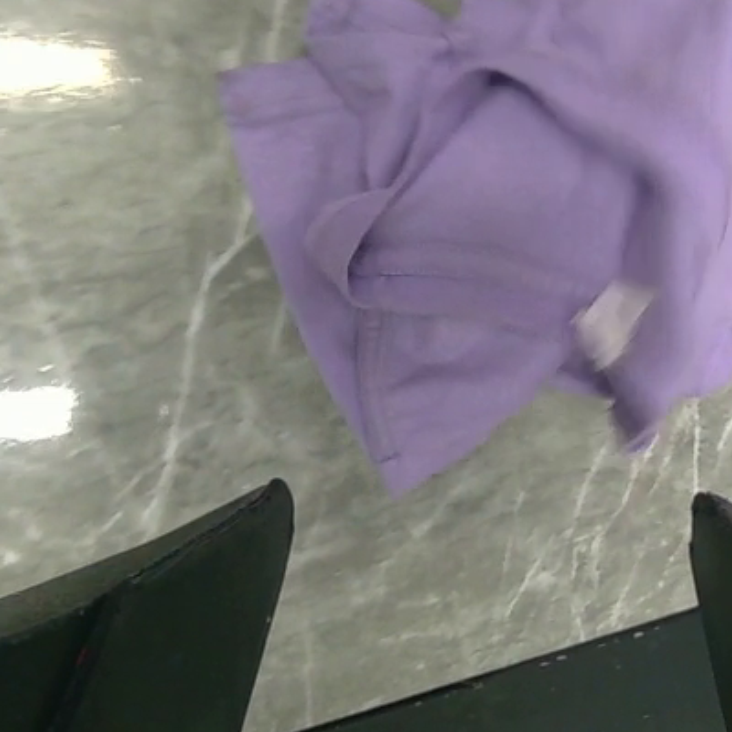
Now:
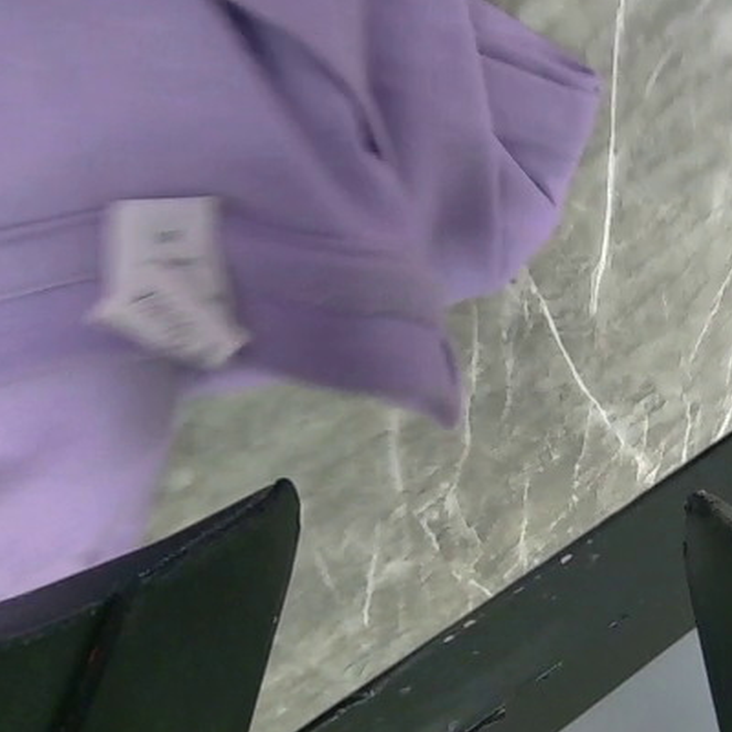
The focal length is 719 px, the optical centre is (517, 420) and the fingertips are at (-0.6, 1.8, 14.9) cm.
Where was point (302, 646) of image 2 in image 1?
[463, 613]
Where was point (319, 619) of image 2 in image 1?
[484, 595]
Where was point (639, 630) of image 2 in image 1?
out of view
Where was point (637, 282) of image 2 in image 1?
out of view
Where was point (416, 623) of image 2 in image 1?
[532, 636]
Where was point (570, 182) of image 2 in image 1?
out of view
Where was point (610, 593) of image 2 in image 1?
[653, 685]
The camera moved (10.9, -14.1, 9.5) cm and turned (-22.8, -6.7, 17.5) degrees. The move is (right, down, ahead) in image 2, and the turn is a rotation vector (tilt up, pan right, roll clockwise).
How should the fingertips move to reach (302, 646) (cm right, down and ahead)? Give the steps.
Match in image 1: (463, 613)
Lens distortion: small
Without the rotation = (463, 613) rotated by (22.8, 6.7, -17.5) degrees = (563, 320)
Parallax in y = 320 - 646 = -326 px
Pixels from centre = 320 - 420 = -100 px
Depth = (focal length · move down - pixels from centre · move ahead) / parallax = (719 · (-14.1) - (-100) · 9.5) / (-326) = (-10137.9 - (-950)) / (-326) = -9187.9 / (-326) = 28.2 cm
Right of the camera = (x - centre x) · depth / focal length = (302 - 517) · 28.2 / 719 = -8.4 cm
Down from the camera = (y - centre y) · depth / focal length = (646 - 420) · 28.2 / 719 = 8.9 cm
Offset = (right, down, depth) - fingertips = (-8.4, 8.9, 28.2) - (-0.6, 1.8, 14.9) = (-7.8, 7.1, 13.3) cm
Between the fingers? no
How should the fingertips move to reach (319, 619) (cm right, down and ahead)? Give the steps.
Match in image 1: (484, 595)
Lens distortion: small
Without the rotation = (484, 595) rotated by (22.8, 6.7, -17.5) degrees = (578, 298)
Parallax in y = 298 - 619 = -321 px
Pixels from centre = 298 - 420 = -122 px
Depth = (focal length · move down - pixels from centre · move ahead) / parallax = (719 · (-14.1) - (-122) · 9.5) / (-321) = (-10137.9 - (-1159)) / (-321) = -8978.9 / (-321) = 28.0 cm
Right of the camera = (x - centre x) · depth / focal length = (319 - 517) · 28.0 / 719 = -7.7 cm
Down from the camera = (y - centre y) · depth / focal length = (619 - 420) · 28.0 / 719 = 7.7 cm
Offset = (right, down, depth) - fingertips = (-7.7, 7.7, 28.0) - (-0.6, 1.8, 14.9) = (-7.1, 5.9, 13.1) cm
Between the fingers? no
